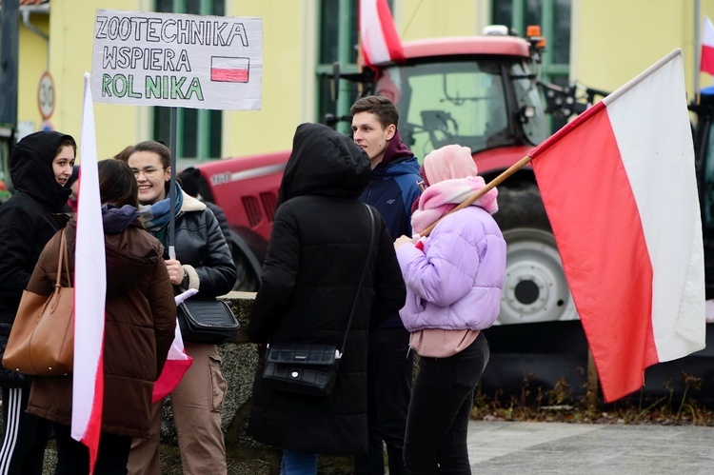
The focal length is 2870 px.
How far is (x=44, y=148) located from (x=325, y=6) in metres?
29.3

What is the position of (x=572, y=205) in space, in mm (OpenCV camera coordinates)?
(858, -129, 11414)

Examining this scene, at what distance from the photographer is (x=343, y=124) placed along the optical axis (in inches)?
1098

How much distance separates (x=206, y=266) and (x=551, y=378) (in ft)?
26.1

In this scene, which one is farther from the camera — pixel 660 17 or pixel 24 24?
pixel 24 24

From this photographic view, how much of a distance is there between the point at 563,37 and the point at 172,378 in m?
26.7

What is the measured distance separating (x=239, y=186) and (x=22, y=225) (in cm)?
1411

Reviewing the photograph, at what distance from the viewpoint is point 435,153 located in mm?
11141

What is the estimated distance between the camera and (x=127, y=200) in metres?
10.4

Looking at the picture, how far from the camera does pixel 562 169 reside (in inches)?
453

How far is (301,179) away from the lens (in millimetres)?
10430

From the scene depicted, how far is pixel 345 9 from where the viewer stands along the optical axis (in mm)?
40094

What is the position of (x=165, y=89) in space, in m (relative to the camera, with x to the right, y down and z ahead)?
(-0.83, -0.65, 12.46)

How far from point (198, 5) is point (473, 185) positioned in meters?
31.1

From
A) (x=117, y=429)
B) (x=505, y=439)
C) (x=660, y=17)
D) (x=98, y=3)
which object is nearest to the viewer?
(x=117, y=429)

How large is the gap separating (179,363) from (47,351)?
1.49m

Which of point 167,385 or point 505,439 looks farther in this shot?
point 505,439

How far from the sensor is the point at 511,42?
79.0 ft

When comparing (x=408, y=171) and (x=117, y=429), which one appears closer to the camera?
(x=117, y=429)

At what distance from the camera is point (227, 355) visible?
44.2 ft

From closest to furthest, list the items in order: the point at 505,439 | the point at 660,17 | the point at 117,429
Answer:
the point at 117,429 → the point at 505,439 → the point at 660,17

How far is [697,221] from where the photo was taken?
11141 millimetres

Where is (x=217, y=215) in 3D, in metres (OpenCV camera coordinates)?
(-0.71, -0.11, 14.68)
